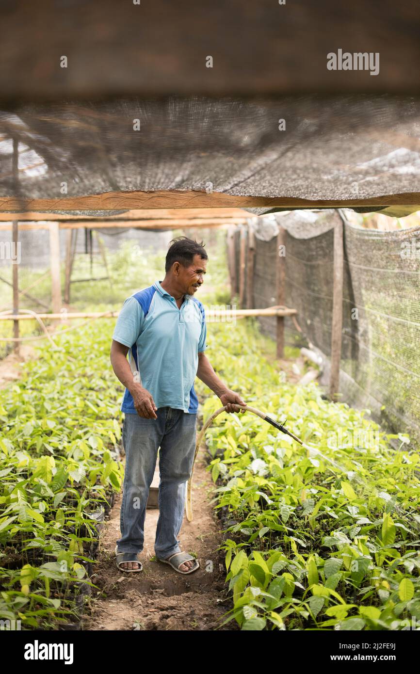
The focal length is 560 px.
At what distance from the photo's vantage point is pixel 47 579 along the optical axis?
7.93 feet

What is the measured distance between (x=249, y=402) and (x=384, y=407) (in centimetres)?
119

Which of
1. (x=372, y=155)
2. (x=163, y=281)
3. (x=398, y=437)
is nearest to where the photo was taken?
(x=372, y=155)

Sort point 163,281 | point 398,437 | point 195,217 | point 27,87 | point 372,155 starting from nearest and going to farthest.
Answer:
point 27,87 < point 372,155 < point 163,281 < point 398,437 < point 195,217

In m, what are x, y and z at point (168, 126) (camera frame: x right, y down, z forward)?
(-0.16, -0.84, 2.22)

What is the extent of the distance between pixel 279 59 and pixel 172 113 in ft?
1.70

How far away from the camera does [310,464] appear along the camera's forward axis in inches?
138

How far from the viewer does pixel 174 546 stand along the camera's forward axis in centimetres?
326

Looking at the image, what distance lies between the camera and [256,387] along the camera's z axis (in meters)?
5.95

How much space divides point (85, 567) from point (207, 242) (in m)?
21.9

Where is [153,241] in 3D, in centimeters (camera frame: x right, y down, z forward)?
(-231, -388, 2264)

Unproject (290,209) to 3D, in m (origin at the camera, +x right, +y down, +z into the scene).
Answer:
(0.49, -0.77, 3.39)

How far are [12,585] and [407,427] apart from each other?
308 centimetres

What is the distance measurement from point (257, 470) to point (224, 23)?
105 inches

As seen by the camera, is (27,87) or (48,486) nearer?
(27,87)

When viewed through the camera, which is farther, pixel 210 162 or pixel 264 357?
pixel 264 357

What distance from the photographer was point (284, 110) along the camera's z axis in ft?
7.11

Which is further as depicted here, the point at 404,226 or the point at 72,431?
the point at 404,226

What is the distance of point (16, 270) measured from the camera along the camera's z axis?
8.48 m

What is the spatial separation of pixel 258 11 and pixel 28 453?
340cm

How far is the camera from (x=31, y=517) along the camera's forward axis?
275cm

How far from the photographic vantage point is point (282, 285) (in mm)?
8430

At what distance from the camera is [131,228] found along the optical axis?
9.99 metres
